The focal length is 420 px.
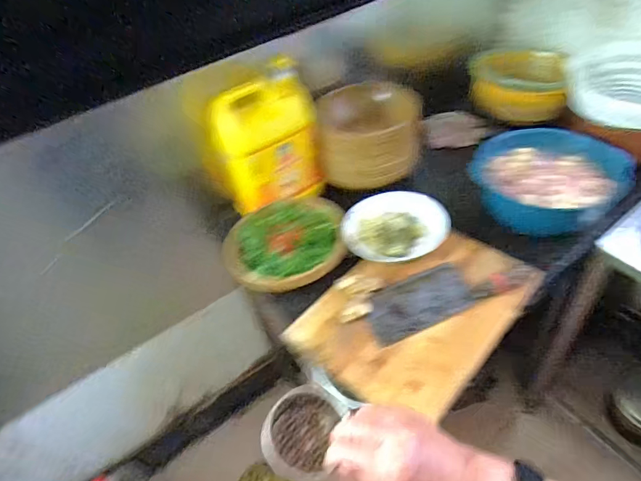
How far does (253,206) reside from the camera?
91.1cm

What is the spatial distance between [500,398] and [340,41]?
3.780 ft

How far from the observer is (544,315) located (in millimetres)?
1204

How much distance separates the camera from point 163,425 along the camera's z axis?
3.884ft

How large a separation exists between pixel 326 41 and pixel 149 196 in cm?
59.4

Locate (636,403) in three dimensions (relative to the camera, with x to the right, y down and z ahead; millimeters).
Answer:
(878, 453, 1104)

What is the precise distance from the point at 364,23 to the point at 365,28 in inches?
0.53

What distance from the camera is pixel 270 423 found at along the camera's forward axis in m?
0.368

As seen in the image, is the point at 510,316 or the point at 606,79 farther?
the point at 606,79

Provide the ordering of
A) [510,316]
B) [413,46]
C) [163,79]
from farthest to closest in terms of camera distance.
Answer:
[413,46] → [163,79] → [510,316]

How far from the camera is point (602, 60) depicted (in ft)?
3.053

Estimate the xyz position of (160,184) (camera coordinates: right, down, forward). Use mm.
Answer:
(-382, -134, 1047)

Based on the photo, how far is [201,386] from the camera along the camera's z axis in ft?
4.035

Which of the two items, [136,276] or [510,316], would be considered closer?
[510,316]

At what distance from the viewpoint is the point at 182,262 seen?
1145mm

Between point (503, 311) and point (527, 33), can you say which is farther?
point (527, 33)

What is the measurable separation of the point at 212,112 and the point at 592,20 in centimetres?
87.2

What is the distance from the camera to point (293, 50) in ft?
3.540

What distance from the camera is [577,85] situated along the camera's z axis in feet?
3.211

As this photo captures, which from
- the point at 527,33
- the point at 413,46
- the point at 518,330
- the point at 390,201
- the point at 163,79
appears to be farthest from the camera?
the point at 518,330

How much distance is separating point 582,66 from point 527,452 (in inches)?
42.99

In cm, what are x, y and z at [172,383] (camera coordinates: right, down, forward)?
(-40.7, 39.5, 120.1)

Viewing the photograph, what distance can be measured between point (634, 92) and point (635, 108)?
34 mm
